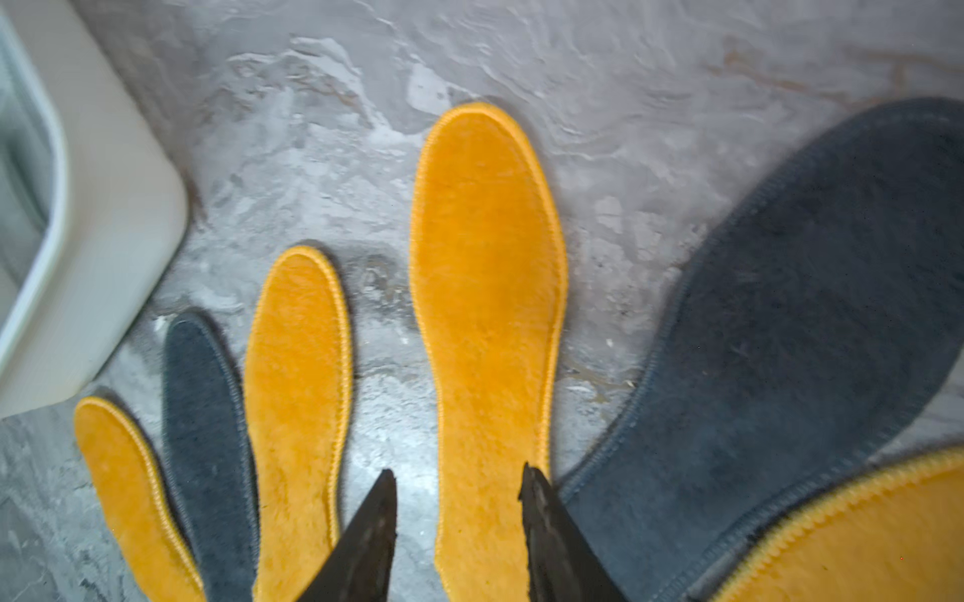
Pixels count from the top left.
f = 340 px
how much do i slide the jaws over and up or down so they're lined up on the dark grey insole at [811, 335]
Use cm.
12.8 to the right, then 2.1 up
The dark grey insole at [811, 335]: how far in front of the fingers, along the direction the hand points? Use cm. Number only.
4.4
